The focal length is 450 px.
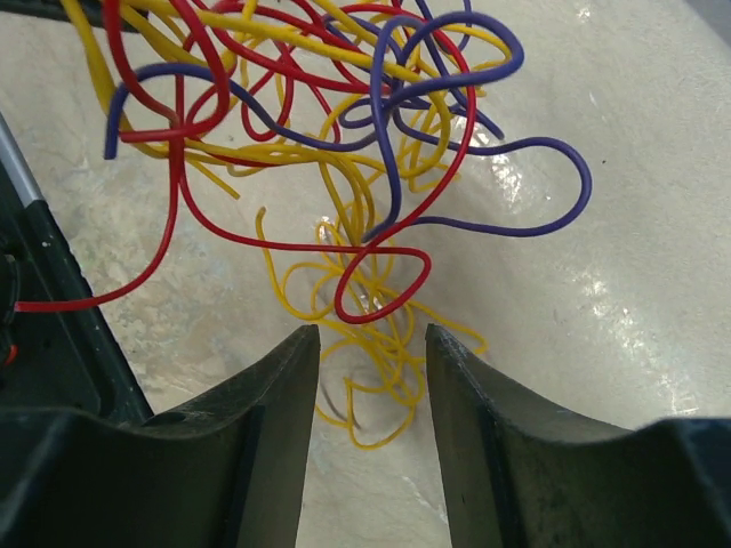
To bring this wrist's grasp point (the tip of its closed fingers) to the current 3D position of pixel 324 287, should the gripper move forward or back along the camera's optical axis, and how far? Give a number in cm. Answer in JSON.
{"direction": "forward", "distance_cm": 5.6}

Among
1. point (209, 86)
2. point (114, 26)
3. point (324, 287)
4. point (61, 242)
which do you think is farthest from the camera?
point (61, 242)

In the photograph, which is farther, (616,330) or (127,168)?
(127,168)

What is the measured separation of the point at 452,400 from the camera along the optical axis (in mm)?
100

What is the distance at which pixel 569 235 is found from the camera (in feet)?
0.58

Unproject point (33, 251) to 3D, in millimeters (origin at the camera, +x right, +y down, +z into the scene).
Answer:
(-191, -16, 249)

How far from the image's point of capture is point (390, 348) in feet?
0.64

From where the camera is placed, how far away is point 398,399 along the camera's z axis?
0.19 meters

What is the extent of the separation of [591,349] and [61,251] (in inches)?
10.83

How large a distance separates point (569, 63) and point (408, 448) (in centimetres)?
17.2

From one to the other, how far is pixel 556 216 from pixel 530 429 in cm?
13.4

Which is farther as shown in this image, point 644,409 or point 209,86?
point 209,86

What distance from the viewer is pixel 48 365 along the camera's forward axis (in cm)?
24.1

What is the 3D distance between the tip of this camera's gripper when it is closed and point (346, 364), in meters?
0.06

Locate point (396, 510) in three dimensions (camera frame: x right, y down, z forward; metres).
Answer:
(0.010, 0.098, 0.191)

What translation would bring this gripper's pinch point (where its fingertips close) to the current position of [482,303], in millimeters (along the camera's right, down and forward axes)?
(46, -9, 36)

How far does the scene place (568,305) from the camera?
175mm

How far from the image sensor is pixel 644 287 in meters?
0.17

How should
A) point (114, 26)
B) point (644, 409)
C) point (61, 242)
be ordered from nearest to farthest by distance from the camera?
1. point (114, 26)
2. point (644, 409)
3. point (61, 242)

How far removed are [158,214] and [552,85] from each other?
0.20m

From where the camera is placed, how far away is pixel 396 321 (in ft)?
0.64

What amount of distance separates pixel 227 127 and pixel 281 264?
7.7cm

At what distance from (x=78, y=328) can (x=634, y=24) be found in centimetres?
29.9

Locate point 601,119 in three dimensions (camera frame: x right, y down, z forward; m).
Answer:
(0.089, -0.064, 0.175)

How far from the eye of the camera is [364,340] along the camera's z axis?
19.8 centimetres

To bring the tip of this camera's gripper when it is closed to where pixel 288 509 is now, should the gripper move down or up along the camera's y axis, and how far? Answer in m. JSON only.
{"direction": "down", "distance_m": 0.033}

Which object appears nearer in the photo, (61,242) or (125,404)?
(125,404)
